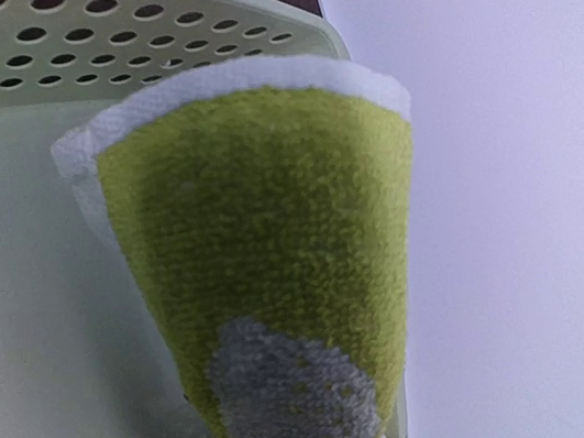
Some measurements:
What is the depth value of pixel (x=378, y=252)?
A. 5.3 cm
B. 2.7 cm
C. 1.4 cm
A
What is the depth value of pixel (x=459, y=258)?
A. 22.8 cm
B. 63.5 cm
C. 45.1 cm
D. 32.0 cm
D
What is the depth value of pixel (x=233, y=0)?
A. 20.4 cm
B. 9.5 cm
B
What is the depth value of pixel (x=111, y=403)?
A. 28.2 cm
B. 19.4 cm
C. 13.3 cm
C
What is the depth value of pixel (x=576, y=364)?
A. 5.9 cm
B. 12.6 cm
C. 26.8 cm
C
